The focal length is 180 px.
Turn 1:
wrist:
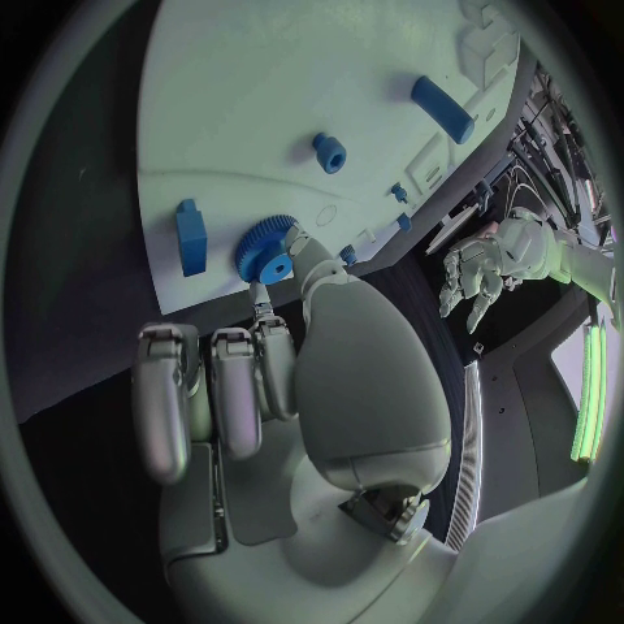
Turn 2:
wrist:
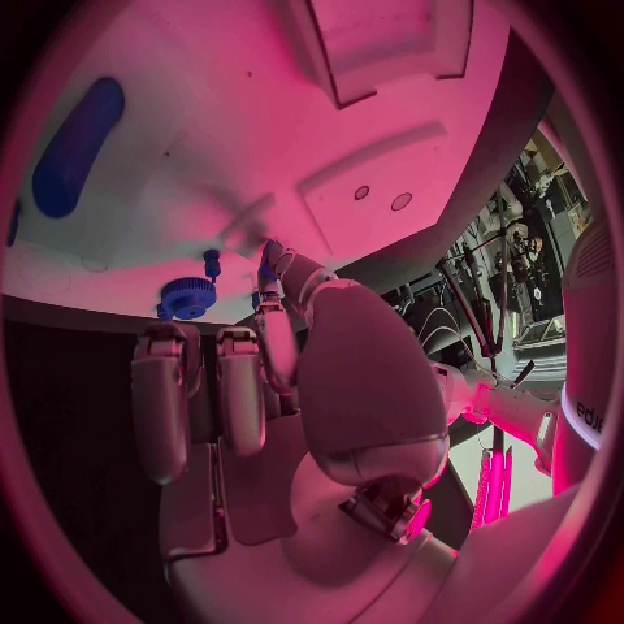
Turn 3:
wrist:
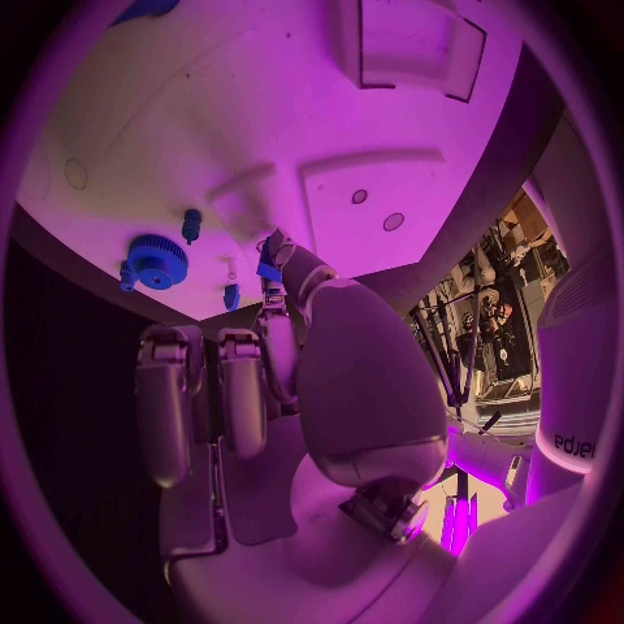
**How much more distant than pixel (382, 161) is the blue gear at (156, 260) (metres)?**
0.022 m

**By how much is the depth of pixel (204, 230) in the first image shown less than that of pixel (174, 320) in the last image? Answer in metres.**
0.210 m

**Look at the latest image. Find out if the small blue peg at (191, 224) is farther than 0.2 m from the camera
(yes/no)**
no

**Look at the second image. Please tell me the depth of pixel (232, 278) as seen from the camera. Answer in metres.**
0.184 m

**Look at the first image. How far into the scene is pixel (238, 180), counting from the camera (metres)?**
0.079 m

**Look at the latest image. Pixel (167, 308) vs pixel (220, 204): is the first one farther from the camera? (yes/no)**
yes

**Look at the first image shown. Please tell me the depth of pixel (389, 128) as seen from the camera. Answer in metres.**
0.089 m

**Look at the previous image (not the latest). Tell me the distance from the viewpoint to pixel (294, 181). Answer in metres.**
0.103 m

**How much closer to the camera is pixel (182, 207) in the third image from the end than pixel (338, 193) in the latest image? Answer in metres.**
0.047 m

